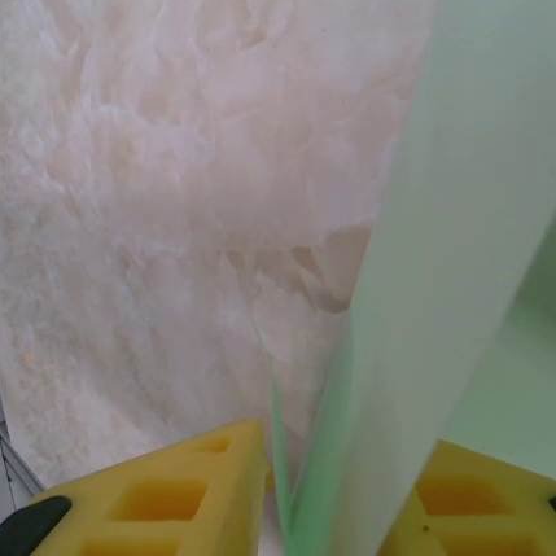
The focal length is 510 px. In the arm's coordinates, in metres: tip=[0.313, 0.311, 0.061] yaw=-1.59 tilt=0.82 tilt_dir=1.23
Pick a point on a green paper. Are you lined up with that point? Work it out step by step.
Green paper: pixel (546, 14)
Where the gripper would land if it went straight down: (452, 360)
Error right in the image ≈ 0.018 m
Error up in the image ≈ 0.077 m
Image right, in the arm's axes = (cos(yaw), sin(yaw)) = (cos(-1.59), sin(-1.59)) = (-0.019, -1.000)
Image up, in the arm's axes = (-sin(yaw), cos(yaw)) = (1.000, -0.019)
Move = error right · image right + error up · image up = 0.018 · (-0.019, -1.000) + 0.077 · (1.000, -0.019) = (0.077, -0.019) m
Goal = tip + move = (0.313, 0.311) + (0.077, -0.019) = (0.390, 0.292) m
Distance to move = √(0.077² + (-0.019)²) = 0.079 m
Lined up (within 0.02 m)? 0.079 ≥ 0.02, so no
